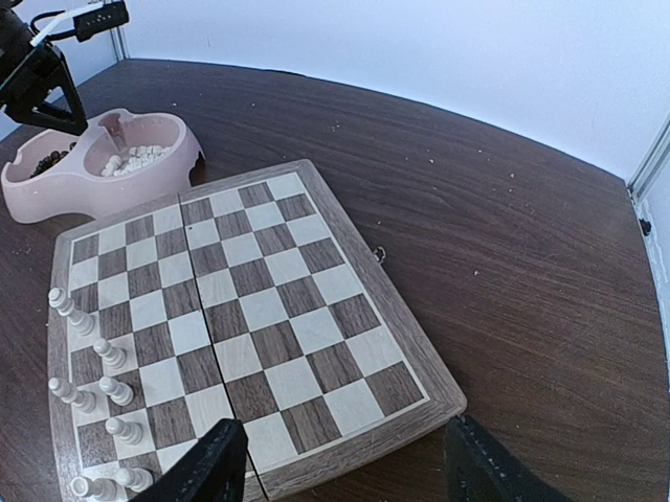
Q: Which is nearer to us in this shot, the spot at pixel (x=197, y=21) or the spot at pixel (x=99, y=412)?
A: spot at pixel (x=99, y=412)
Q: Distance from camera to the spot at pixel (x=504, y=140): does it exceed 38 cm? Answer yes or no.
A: yes
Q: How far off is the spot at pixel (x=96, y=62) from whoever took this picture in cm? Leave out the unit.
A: 65.6
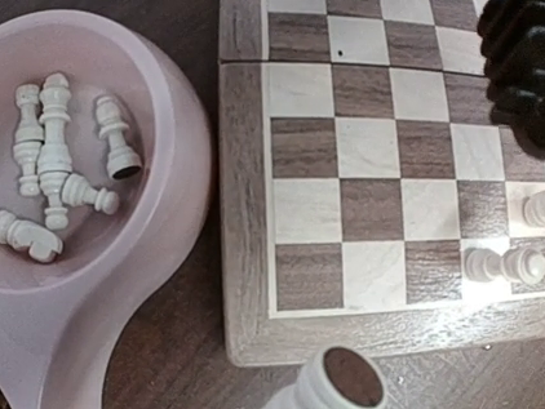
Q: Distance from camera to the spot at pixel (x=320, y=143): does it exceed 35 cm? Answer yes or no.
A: no
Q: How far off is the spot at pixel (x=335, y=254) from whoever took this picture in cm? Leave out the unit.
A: 19.5
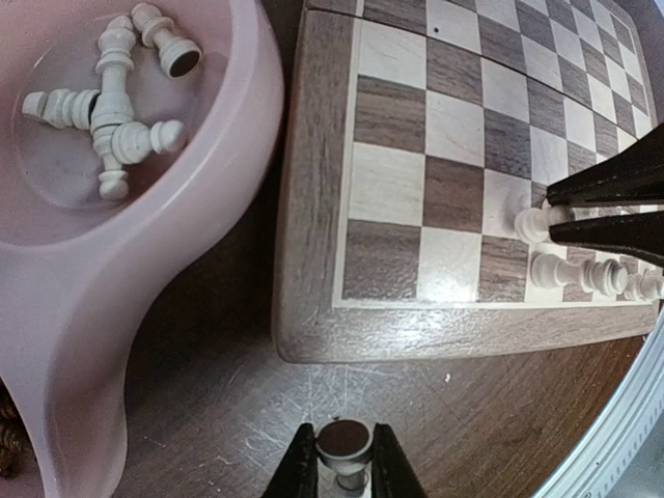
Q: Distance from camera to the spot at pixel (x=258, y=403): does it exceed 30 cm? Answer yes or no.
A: no
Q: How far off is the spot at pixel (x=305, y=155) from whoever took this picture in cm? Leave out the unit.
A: 12.3
